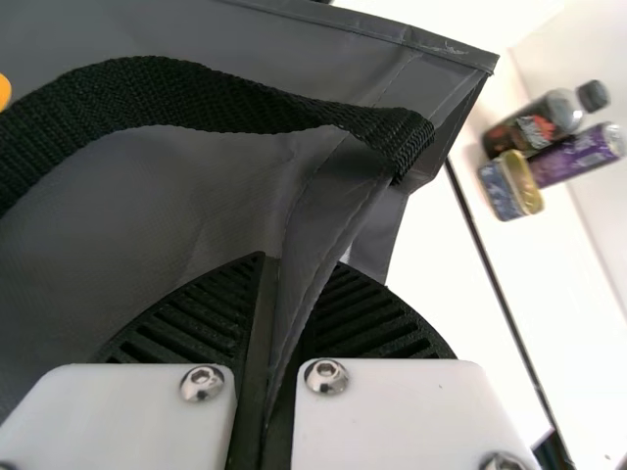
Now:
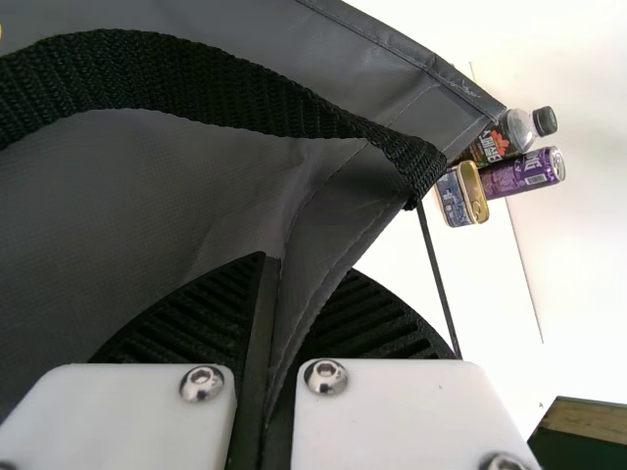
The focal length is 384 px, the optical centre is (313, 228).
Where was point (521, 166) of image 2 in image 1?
[572, 148]
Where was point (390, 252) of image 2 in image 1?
[434, 254]
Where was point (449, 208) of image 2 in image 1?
[497, 202]
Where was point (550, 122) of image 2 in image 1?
[597, 97]
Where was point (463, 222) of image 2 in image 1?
[515, 215]
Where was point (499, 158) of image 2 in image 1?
[547, 143]
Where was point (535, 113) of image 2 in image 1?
[579, 89]
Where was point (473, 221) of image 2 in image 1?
[525, 213]
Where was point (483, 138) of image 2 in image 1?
[524, 124]
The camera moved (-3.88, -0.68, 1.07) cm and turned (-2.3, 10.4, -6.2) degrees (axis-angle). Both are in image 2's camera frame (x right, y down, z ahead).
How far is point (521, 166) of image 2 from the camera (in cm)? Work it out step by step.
In image 1: (572, 148)
Lens distortion: small
Corrected for the turn = (572, 148) rotated by (2.3, -10.4, 6.2) degrees = (489, 163)
Parallax in x = 489 - 521 = -32 px
Pixels from centre = 489 - 313 = 176 px
Depth = (focal length * move right - pixels from centre * move ahead) / parallax = (384 * (-3.88) - 176 * 1.07) / (-32) = (-1489.92 - 188.32) / (-32) = -1678.24 / (-32) = 52.4 cm
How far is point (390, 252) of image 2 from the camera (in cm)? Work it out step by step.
In image 1: (434, 254)
Lens distortion: small
Corrected for the turn = (434, 254) rotated by (2.3, -10.4, 6.2) degrees = (358, 247)
Parallax in x = 358 - 390 = -32 px
Pixels from centre = 358 - 313 = 45 px
Depth = (focal length * move right - pixels from centre * move ahead) / parallax = (384 * (-3.88) - 45 * 1.07) / (-32) = (-1489.92 - 48.15) / (-32) = -1538.07 / (-32) = 48.1 cm
